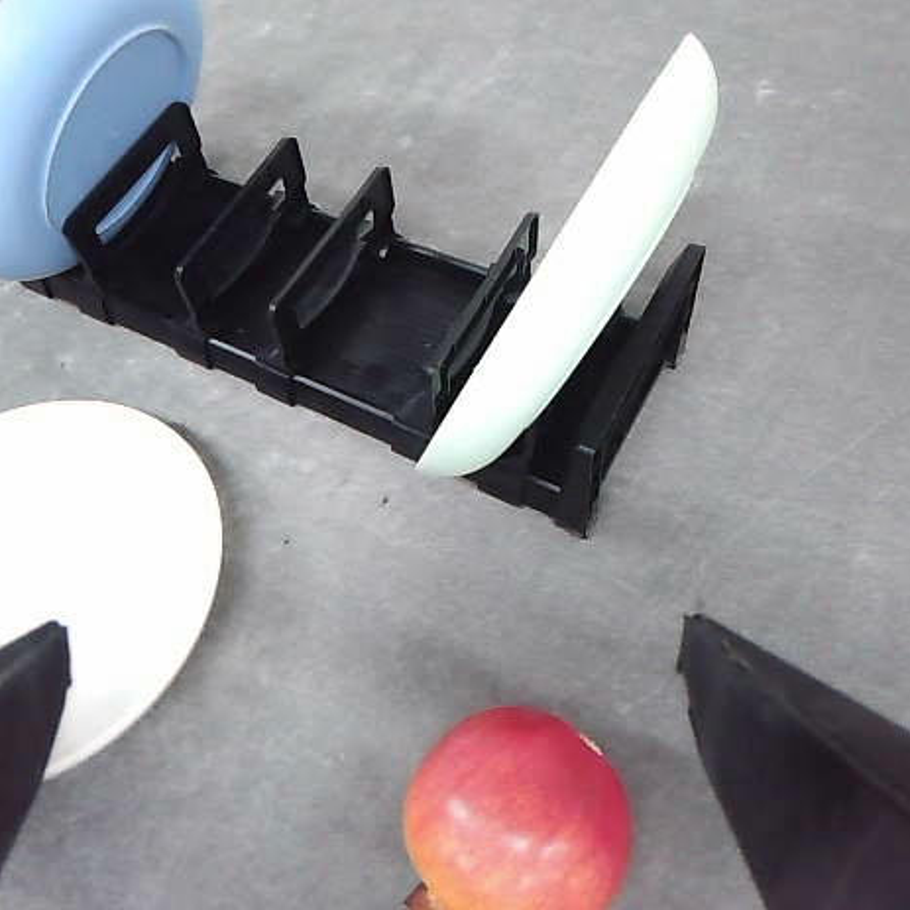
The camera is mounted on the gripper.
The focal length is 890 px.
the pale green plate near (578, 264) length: 0.170 metres
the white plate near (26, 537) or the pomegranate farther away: the white plate
